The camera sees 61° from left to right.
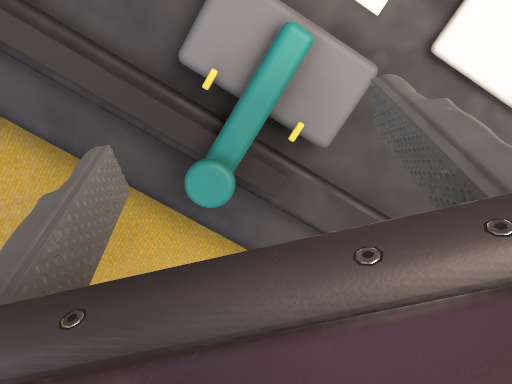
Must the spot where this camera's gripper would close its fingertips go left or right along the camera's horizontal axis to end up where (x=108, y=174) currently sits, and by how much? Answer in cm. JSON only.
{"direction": "left", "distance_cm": 5.5}

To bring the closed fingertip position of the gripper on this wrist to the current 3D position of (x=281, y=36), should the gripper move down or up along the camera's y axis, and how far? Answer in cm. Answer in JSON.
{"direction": "up", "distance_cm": 5.5}

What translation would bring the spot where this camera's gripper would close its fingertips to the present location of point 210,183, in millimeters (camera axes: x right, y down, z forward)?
(-19, 18, 51)

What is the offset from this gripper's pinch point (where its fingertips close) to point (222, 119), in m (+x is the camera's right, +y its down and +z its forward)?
(-0.015, -0.020, 0.072)

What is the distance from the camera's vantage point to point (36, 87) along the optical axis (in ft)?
0.847

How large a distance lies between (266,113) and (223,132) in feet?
0.084

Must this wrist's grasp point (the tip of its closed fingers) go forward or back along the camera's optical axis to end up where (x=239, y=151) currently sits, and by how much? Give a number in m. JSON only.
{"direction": "forward", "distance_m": 0.053}

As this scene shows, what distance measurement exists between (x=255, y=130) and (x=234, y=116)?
1.4 centimetres

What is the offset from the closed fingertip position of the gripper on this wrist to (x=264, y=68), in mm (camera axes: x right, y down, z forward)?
(10, -41, 38)

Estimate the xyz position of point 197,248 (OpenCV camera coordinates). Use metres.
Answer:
(-0.047, 0.045, 0.346)

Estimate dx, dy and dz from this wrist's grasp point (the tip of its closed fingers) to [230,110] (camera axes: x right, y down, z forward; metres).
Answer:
(-0.010, -0.027, 0.078)

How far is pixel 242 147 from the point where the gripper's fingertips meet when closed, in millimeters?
52

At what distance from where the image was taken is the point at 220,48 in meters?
0.231

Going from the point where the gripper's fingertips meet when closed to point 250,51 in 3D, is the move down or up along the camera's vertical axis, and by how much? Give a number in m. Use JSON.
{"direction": "up", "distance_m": 0.052}

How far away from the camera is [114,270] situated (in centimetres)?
35.4

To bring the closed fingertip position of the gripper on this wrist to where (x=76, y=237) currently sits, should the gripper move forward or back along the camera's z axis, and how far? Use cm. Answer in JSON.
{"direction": "back", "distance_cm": 4.6}

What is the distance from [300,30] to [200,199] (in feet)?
0.337

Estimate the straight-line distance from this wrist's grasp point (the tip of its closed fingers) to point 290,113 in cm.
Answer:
6.7

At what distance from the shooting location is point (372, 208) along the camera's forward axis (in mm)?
275

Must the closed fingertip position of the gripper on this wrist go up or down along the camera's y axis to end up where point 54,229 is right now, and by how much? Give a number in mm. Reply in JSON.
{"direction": "down", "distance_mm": 34}
